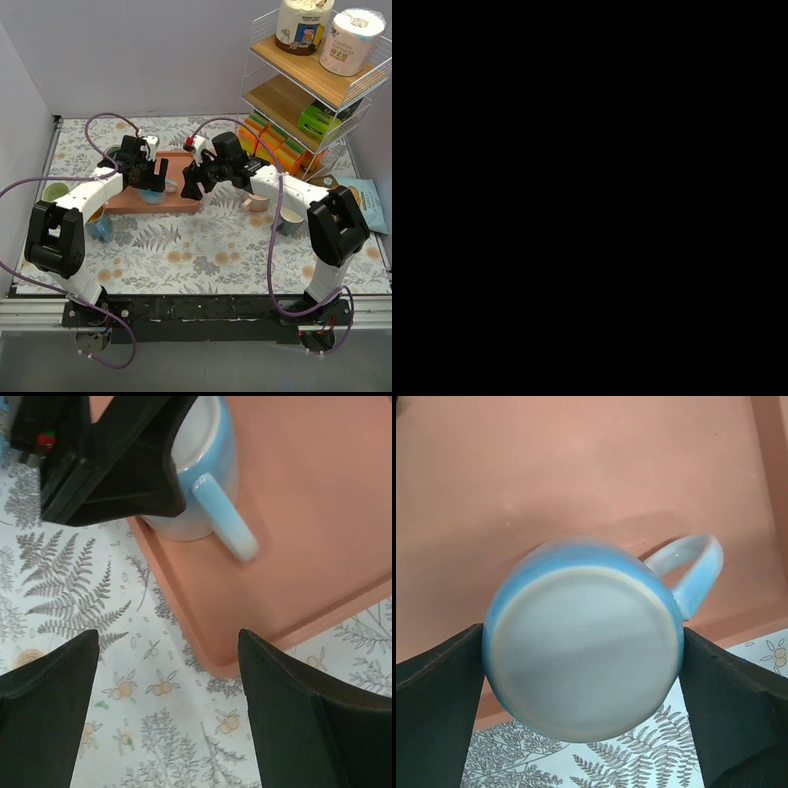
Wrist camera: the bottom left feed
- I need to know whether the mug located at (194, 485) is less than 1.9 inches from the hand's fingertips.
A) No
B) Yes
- A
